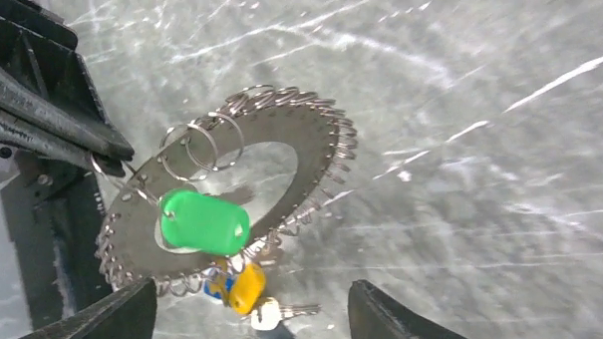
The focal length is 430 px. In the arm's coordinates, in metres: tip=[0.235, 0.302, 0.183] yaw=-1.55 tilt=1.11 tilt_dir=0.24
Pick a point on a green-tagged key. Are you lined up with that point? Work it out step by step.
Green-tagged key: pixel (203, 221)
Spot straight below the gripper: (363, 303)
Error right in the image ~ -0.021 m
Error up in the image ~ 0.025 m
Image right, in the arm's axes = (cos(yaw), sin(yaw)) = (cos(-1.55), sin(-1.55)) = (0.021, -1.000)
Image up, in the arm's axes = (-sin(yaw), cos(yaw)) = (1.000, 0.021)
Move = error right * image right + error up * image up = -0.021 * (0.021, -1.000) + 0.025 * (1.000, 0.021) = (0.025, 0.022) m
Goal = tip + move = (0.235, 0.302) + (0.025, 0.022) = (0.260, 0.324) m
Distance to move = sqrt(0.025**2 + 0.022**2) = 0.033 m
Lined up (within 0.02 m)? 0.033 >= 0.02, so no
